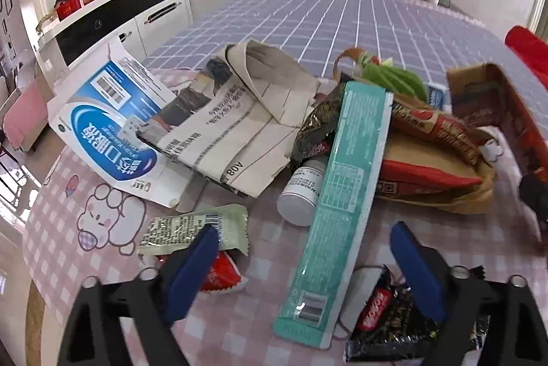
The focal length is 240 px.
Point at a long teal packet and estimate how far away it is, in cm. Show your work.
Position in the image: (341, 201)
Endpoints: (315, 208), (367, 223)
Apparent span = sqrt((367 - 315)^2 + (223 - 208)^2) = 54 px
Physical span: about 2.8 cm
Depth = focal length * physical span / apparent span = 240 * 2.8 / 54 = 12.4 cm
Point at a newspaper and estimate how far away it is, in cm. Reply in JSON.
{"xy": [235, 129], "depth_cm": 15.9}
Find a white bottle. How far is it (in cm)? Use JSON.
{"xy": [300, 193], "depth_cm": 12.7}
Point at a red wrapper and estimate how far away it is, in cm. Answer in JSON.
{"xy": [220, 273], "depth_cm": 10.6}
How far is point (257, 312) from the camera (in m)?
0.107
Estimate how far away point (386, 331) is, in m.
0.089
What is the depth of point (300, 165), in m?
0.147
